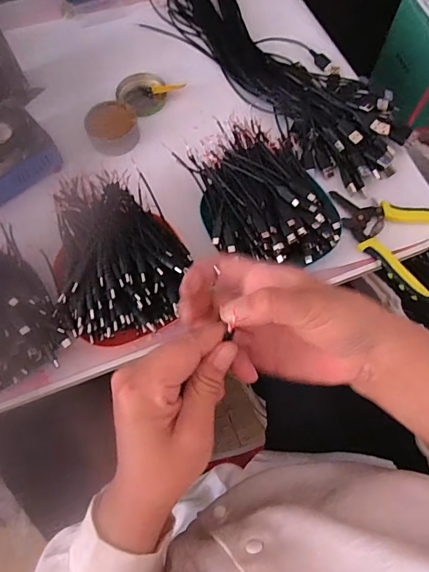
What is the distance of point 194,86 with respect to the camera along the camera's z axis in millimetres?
573

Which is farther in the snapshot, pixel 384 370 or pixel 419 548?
pixel 384 370

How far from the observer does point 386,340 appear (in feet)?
0.901

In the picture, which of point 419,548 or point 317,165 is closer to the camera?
point 419,548

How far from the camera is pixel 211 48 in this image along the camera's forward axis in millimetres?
593

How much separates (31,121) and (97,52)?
196 millimetres

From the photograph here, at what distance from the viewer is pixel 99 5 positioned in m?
0.615

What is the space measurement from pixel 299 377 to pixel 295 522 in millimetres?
93

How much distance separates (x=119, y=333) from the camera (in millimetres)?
405

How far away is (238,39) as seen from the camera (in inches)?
22.92

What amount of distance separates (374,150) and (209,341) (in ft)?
1.183

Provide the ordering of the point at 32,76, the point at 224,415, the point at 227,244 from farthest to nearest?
1. the point at 224,415
2. the point at 32,76
3. the point at 227,244

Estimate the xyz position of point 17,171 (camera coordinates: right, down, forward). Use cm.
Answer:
(-22.8, -13.2, 48.4)

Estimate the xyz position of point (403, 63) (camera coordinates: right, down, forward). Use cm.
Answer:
(33.7, -39.7, 74.6)

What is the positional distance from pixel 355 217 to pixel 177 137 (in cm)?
25.0

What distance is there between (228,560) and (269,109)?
487 mm

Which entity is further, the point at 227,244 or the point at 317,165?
the point at 317,165

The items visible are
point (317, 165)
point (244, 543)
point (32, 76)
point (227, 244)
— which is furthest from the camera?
point (32, 76)

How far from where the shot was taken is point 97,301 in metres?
0.383

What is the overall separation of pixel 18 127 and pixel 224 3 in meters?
0.355

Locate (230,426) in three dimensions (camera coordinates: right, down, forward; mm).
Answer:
(35, 301, 898)

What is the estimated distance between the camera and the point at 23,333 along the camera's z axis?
1.232 ft

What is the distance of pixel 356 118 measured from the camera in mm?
492
